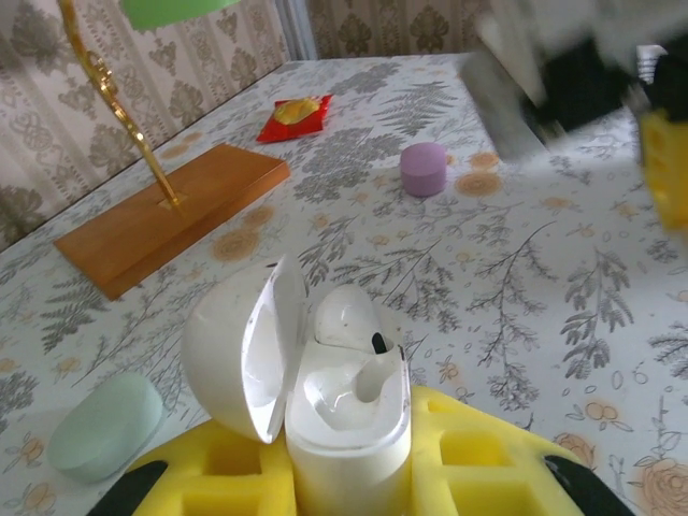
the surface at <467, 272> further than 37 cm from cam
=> No
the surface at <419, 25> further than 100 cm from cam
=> No
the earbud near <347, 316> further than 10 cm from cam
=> No
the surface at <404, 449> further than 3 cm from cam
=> Yes
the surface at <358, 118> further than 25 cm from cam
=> Yes
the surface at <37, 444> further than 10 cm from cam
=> Yes
